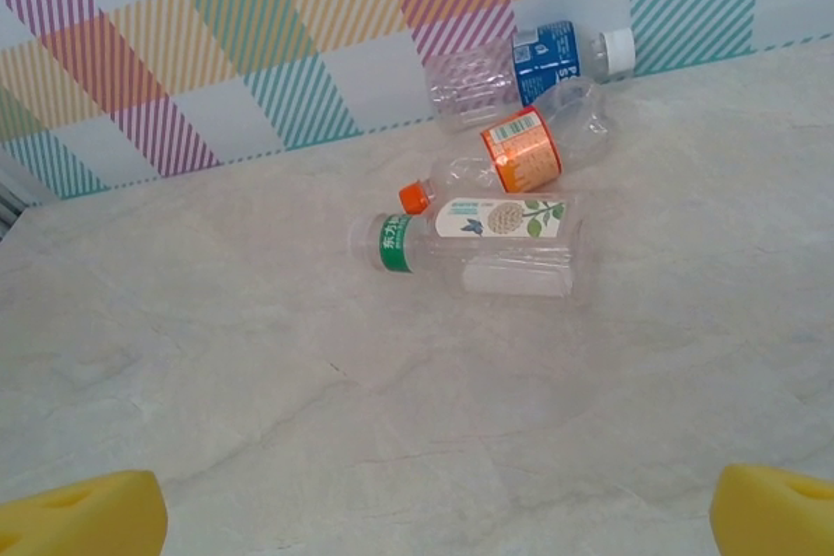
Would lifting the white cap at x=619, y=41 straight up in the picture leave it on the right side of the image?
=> Yes.
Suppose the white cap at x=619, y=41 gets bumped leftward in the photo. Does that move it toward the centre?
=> Yes.
